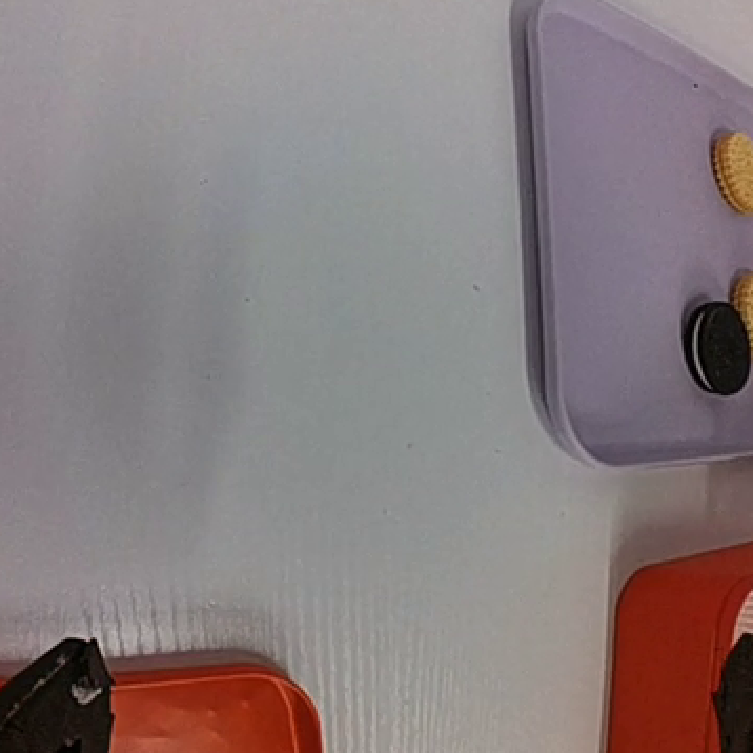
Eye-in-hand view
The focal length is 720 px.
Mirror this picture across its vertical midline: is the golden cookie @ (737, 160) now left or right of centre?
left

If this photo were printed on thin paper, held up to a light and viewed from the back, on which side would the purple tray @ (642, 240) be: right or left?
left

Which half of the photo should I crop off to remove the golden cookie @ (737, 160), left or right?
right

